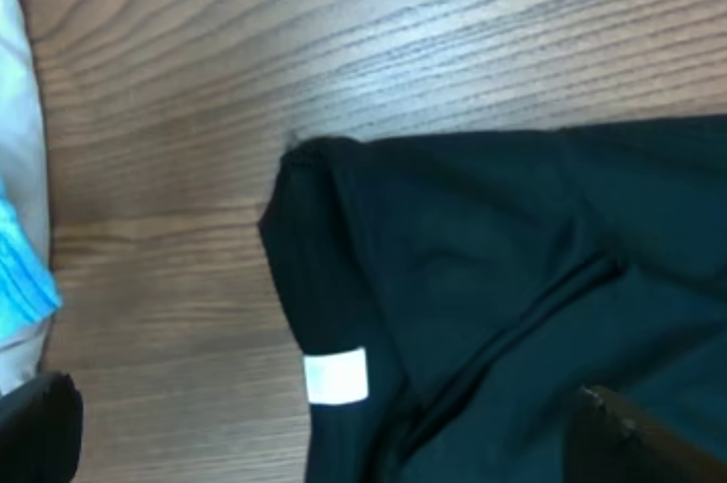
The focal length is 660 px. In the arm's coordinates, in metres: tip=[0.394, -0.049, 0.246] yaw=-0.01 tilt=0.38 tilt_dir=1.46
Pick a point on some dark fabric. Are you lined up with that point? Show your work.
Dark fabric: pixel (711, 264)
Going straight down, the gripper lands at: (305, 204)
Gap right in the image ≈ 0.211 m
Gap up in the image ≈ -0.031 m
Image right, in the arm's axes = (cos(yaw), sin(yaw)) = (cos(-0.01), sin(-0.01)) = (1.000, -0.010)
Image up, in the arm's axes = (-sin(yaw), cos(yaw)) = (0.010, 1.000)
Move = gap right × image right + gap up × image up = 0.211 × (1.000, -0.010) + (-0.031) × (0.010, 1.000) = (0.211, -0.033) m
Goal = tip + move = (0.394, -0.049) + (0.211, -0.033) = (0.605, -0.082) m
Length of the move = √(0.211² + (-0.033)²) = 0.214 m
Lined up (within 0.02 m)? 0.214 ≥ 0.02, so no
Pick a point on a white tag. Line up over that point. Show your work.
White tag: pixel (336, 370)
Going straight down, the gripper lands at: (305, 204)
Gap right in the image ≈ 0.016 m
Gap up in the image ≈ -0.086 m
Image right, in the arm's axes = (cos(yaw), sin(yaw)) = (cos(-0.01), sin(-0.01)) = (1.000, -0.010)
Image up, in the arm's axes = (-sin(yaw), cos(yaw)) = (0.010, 1.000)
Move = gap right × image right + gap up × image up = 0.016 × (1.000, -0.010) + (-0.086) × (0.010, 1.000) = (0.015, -0.086) m
Goal = tip + move = (0.394, -0.049) + (0.015, -0.086) = (0.409, -0.135) m
Length of the move = √(0.015² + (-0.086)²) = 0.087 m
Lined up before moving (within 0.02 m)? 0.087 ≥ 0.02, so no
